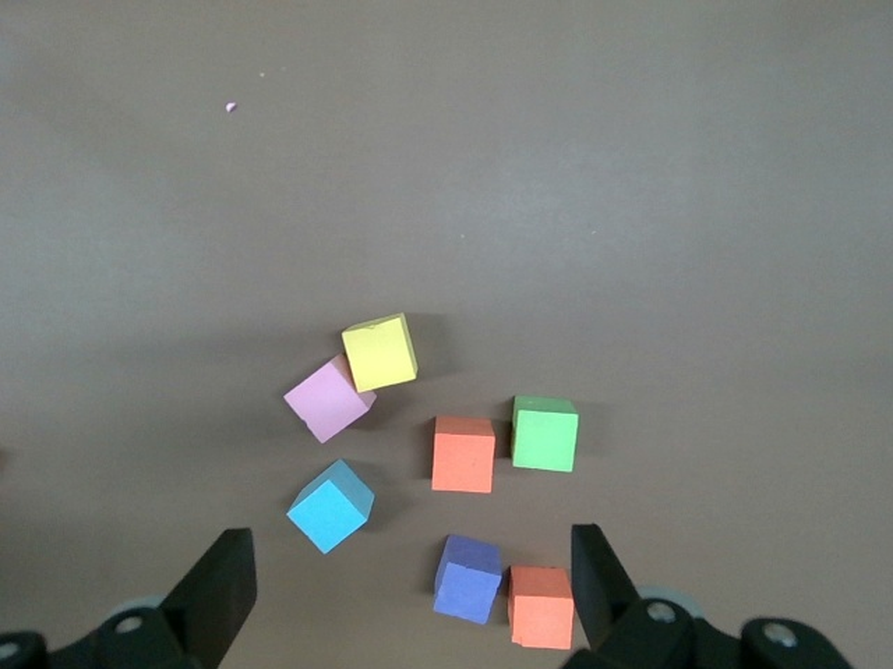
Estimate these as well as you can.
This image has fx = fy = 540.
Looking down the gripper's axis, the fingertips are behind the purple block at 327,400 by 36.4 cm.
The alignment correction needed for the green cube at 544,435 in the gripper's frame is 10.9 cm right and 8.2 cm down.
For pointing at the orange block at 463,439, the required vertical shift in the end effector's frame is down.
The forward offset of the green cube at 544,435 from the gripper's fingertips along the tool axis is 36.6 cm.
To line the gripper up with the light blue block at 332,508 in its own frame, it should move 10.3 cm left and 15.6 cm down.
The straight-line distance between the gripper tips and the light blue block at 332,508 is 40.9 cm.
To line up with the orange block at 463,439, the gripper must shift right.
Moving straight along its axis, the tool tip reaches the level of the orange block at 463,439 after 36.3 cm.
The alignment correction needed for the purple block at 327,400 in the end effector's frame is 10.6 cm left and 4.5 cm down.
